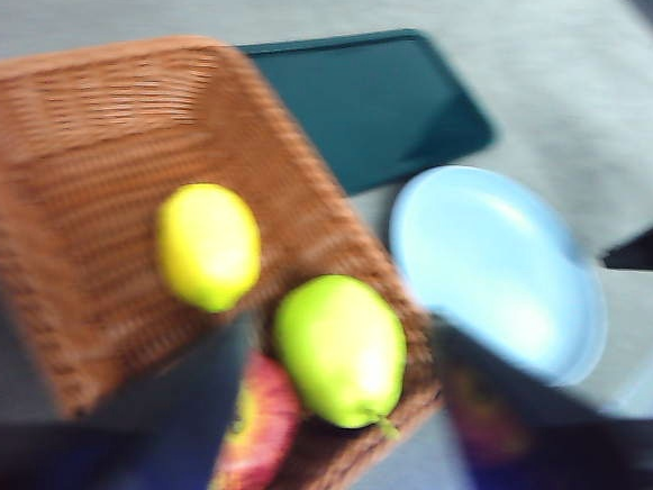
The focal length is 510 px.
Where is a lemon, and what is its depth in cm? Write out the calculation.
Position in the image: (208, 245)
Endpoints: (209, 184), (209, 310)
Size in pixels = 310 - 184 = 126 px
Real size: about 7.6 cm
Distance = focal length * real size / size in pixels = 510 * 7.6 / 126 = 30.8 cm
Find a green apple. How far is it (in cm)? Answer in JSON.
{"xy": [342, 348], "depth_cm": 27.0}
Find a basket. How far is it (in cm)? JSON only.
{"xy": [75, 118], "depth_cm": 33.6}
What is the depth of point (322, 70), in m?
0.482
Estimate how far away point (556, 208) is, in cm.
53.0
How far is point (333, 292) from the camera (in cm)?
29.1
